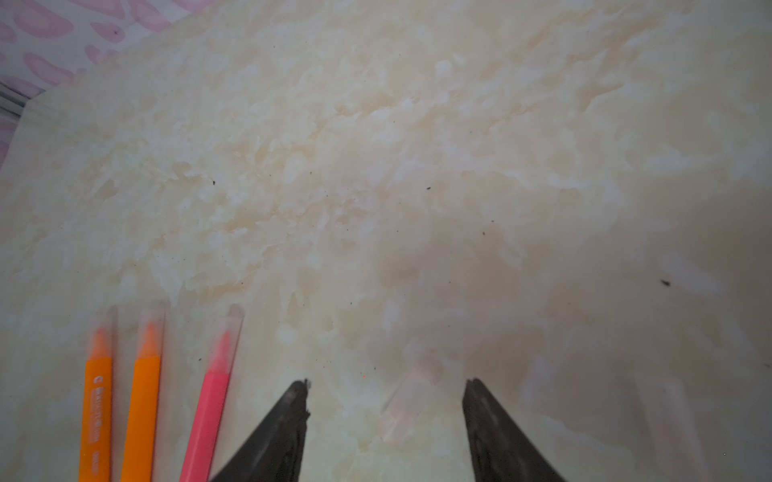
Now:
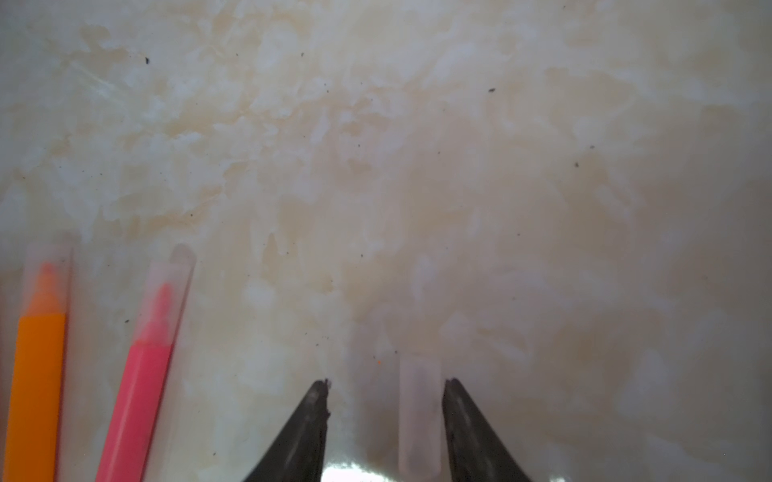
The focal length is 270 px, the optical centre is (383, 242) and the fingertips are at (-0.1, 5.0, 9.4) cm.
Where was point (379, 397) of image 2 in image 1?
[365, 401]
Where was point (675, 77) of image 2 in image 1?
[541, 172]
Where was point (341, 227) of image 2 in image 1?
[338, 285]
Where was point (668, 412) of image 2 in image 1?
[553, 399]
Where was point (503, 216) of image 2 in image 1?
[440, 271]
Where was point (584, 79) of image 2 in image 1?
[485, 177]
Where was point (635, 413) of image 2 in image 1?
[532, 401]
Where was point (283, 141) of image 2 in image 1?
[299, 230]
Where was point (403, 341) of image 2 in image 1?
[379, 361]
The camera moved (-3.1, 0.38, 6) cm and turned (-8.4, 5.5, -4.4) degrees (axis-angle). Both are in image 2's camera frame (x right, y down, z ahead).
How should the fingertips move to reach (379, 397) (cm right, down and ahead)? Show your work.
In image 1: (365, 401)
Lens distortion: small
With the camera's turn undone = (365, 401) rotated by (8.4, -5.5, 4.4) degrees = (331, 351)
Disparity in x = 331 - 379 = -48 px
Pixels from centre = 331 - 383 = -52 px
Depth = (focal length * move right - pixels from centre * move ahead) / disparity = (270 * (-3.1) - (-52) * 6) / (-48) = (-837 - (-312)) / (-48) = -525 / (-48) = 10.9 cm
Right of the camera ≈ -0.2 cm
Down from the camera ≈ 5.9 cm
Offset = (right, down, depth) - fingertips = (-0.2, 5.9, 10.9) - (-0.1, 5.0, 9.4) = (-0.1, 0.9, 1.5) cm
Would closing now pinch that exact spot? maybe
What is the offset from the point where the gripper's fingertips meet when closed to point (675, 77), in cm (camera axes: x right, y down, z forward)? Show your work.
In image 1: (541, 172)
Lens distortion: small
With the camera's turn undone = (541, 172) rotated by (8.4, -5.5, 4.4) degrees = (520, 144)
Disparity in x = 520 - 675 = -155 px
Pixels from centre = 520 - 383 = 137 px
Depth = (focal length * move right - pixels from centre * move ahead) / disparity = (270 * (-3.1) - 137 * 6) / (-155) = (-837 - 822) / (-155) = -1659 / (-155) = 10.7 cm
Right of the camera ≈ 11.6 cm
Down from the camera ≈ -6.1 cm
Offset = (right, down, depth) - fingertips = (11.6, -6.1, 10.7) - (-0.1, 5.0, 9.4) = (11.7, -11.1, 1.3) cm
Would closing now pinch that exact spot? no
